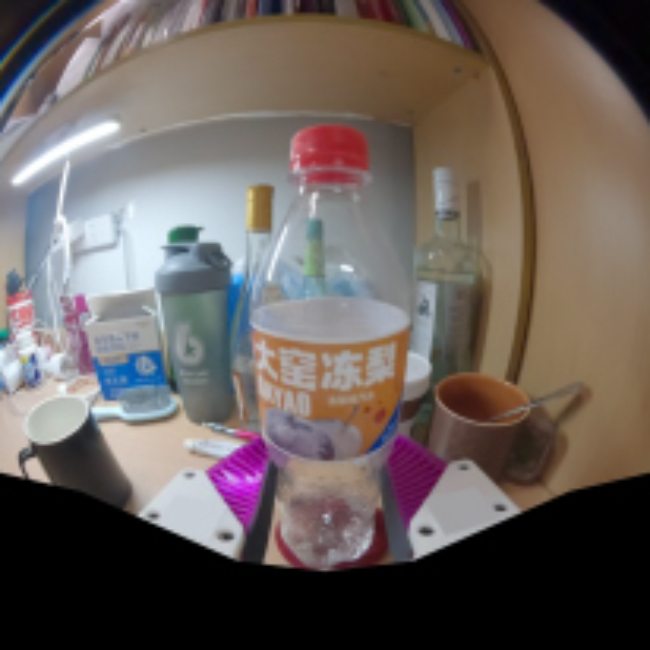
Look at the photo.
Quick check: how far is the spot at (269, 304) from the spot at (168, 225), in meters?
0.592 meters.
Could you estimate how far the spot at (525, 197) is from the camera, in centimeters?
20.8 centimeters.
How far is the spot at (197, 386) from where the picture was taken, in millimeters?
302 millimeters.
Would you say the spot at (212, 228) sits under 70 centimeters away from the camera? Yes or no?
Yes.
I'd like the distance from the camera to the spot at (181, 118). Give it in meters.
0.381 meters.
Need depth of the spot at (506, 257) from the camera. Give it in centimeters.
25.2 centimeters.
